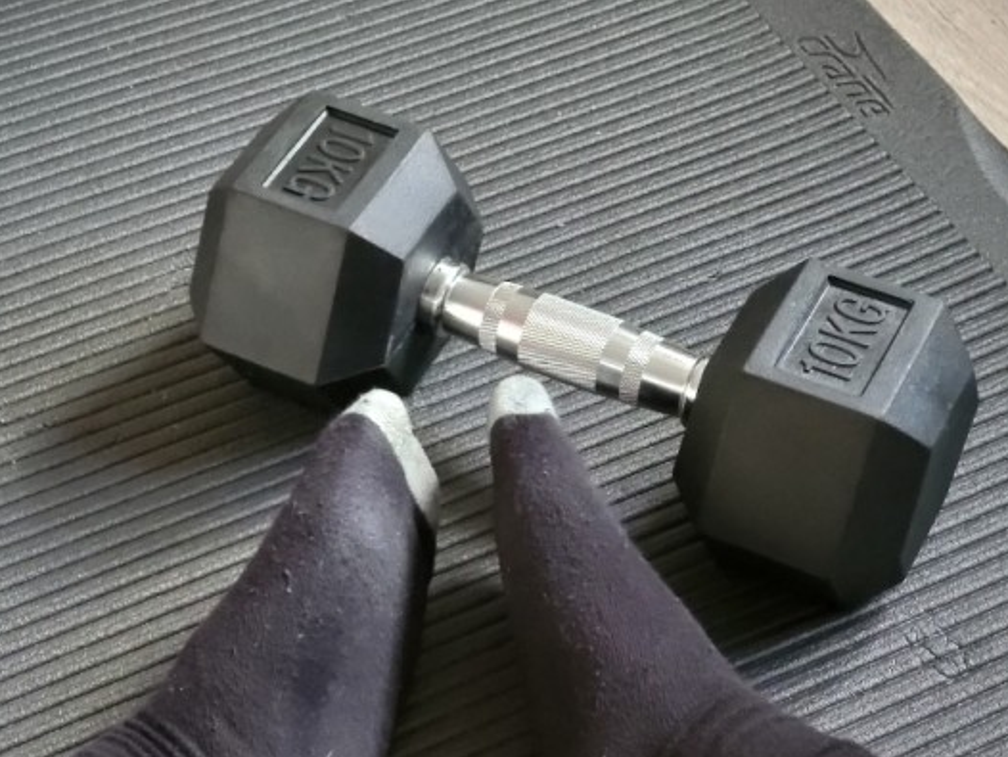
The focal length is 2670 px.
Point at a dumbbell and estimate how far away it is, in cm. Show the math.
Position in the image: (750, 411)
Edges: (209, 204), (951, 474)
Apparent size = sqrt((951 - 209)^2 + (474 - 204)^2) = 790 px
Real size: about 26.4 cm
Depth = focal length * real size / apparent size = 2670 * 26.4 / 790 = 89.2 cm
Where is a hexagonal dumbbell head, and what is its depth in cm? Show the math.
Position in the image: (828, 430)
Edges: (786, 568), (874, 280)
Apparent size = sqrt((874 - 786)^2 + (568 - 280)^2) = 301 px
Real size: about 9.7 cm
Depth = focal length * real size / apparent size = 2670 * 9.7 / 301 = 86.0 cm
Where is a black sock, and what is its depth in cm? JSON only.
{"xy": [246, 756], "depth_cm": 82.0}
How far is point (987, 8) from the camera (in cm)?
111.2
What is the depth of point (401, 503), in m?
0.898
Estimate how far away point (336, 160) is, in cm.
91.8
